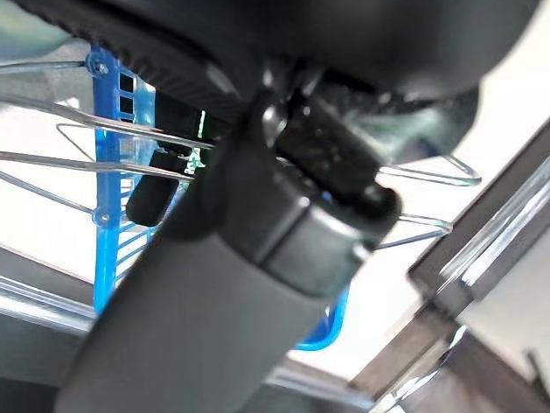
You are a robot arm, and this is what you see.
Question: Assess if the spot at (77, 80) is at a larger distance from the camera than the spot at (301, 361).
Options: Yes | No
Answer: No

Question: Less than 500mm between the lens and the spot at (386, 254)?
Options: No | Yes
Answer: No

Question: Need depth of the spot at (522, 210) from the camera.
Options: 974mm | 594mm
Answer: 974mm

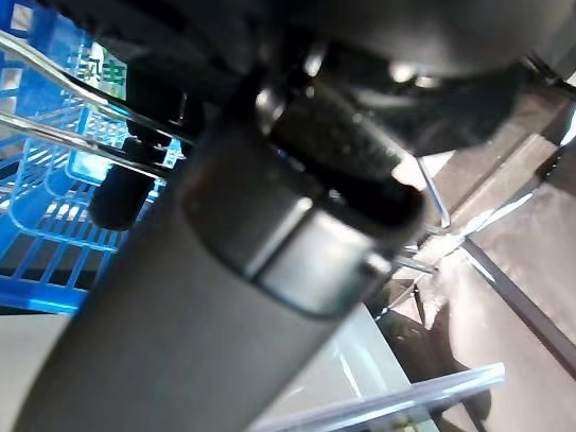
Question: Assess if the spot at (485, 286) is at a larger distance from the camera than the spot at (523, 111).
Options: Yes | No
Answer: Yes

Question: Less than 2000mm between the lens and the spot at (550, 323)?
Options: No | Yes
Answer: Yes

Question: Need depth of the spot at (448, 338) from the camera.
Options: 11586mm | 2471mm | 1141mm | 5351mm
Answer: 1141mm

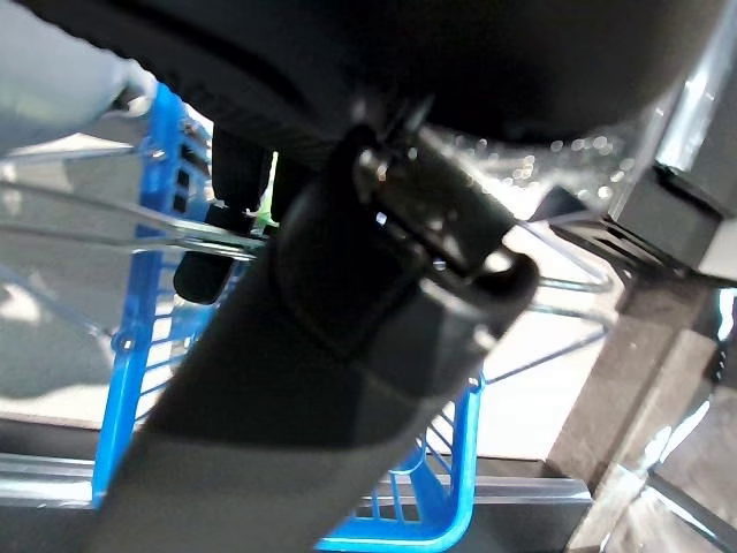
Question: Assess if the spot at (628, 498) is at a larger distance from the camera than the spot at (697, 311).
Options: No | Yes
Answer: Yes

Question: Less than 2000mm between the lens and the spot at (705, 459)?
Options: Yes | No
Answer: Yes

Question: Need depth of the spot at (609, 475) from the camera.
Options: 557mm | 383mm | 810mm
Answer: 810mm

